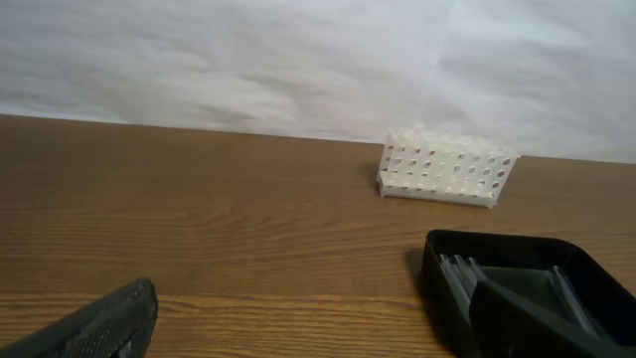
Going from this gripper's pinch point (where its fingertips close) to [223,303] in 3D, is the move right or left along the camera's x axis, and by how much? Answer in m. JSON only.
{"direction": "left", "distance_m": 0.081}

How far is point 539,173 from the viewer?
0.626m

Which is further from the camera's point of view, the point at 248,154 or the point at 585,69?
the point at 585,69

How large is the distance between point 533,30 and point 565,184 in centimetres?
28.9

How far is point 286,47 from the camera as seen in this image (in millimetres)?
556

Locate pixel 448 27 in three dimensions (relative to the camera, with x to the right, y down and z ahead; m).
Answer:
(0.238, -0.266, 0.557)

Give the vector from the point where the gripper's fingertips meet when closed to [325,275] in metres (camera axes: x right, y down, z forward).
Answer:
(0.014, 0.064, 0.237)

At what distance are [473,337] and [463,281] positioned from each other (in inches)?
3.70

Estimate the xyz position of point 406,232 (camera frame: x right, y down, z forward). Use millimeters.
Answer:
(122, 67, 416)

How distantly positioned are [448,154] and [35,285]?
1.644 ft

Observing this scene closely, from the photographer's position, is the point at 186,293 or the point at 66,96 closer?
the point at 186,293

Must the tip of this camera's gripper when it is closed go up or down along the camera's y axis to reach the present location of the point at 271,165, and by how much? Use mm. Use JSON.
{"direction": "up", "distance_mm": 59}

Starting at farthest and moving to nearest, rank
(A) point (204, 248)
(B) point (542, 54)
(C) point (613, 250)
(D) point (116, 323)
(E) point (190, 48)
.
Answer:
(B) point (542, 54) > (E) point (190, 48) > (C) point (613, 250) > (A) point (204, 248) > (D) point (116, 323)

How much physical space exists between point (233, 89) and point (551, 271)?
547 mm

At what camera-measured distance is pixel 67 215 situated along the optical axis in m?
0.368

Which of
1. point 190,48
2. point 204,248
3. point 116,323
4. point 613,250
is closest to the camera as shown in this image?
point 116,323

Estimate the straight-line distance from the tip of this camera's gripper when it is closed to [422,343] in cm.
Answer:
23.2

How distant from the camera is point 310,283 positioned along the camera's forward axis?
322 mm

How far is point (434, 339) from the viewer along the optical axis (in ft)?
0.931

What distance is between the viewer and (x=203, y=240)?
0.359 metres

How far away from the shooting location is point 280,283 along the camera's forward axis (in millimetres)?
317

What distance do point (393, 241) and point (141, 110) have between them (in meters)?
0.506

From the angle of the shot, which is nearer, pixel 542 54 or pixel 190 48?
pixel 190 48

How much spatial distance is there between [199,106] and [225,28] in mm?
148

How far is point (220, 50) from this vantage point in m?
0.551

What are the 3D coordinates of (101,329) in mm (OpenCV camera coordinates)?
(-49, 35, 74)

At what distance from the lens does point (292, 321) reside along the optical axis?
283 mm
